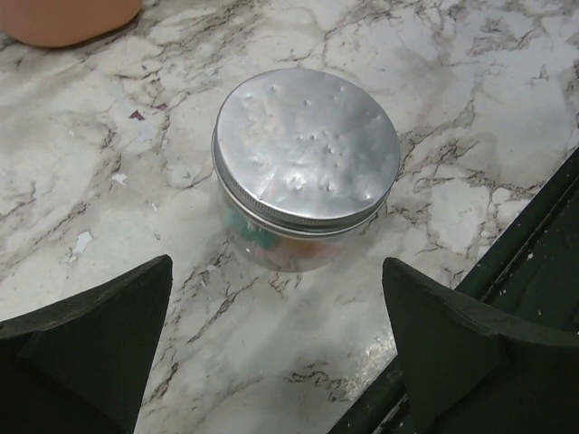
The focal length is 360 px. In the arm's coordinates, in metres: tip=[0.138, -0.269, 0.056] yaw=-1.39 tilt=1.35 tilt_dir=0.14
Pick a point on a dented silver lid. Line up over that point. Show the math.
Dented silver lid: pixel (306, 148)
Where the gripper would land: (266, 295)
Offset right in the picture ≈ 0.009 m
Offset up in the picture ≈ 0.044 m
Picture right, in the arm's axes = (cos(yaw), sin(yaw)) = (cos(-1.39), sin(-1.39)) = (0.180, -0.984)
Picture up, in the arm's axes = (-sin(yaw), cos(yaw)) = (0.984, 0.180)
Move = offset right × picture right + offset up × picture up = 0.009 × (0.180, -0.984) + 0.044 × (0.984, 0.180) = (0.045, -0.001) m
Target = tip + move = (0.138, -0.269) + (0.045, -0.001) = (0.183, -0.270) m
Distance to move = √(0.045² + (-0.001)²) = 0.045 m
Already lined up (within 0.02 m)? 0.045 ≥ 0.02, so no
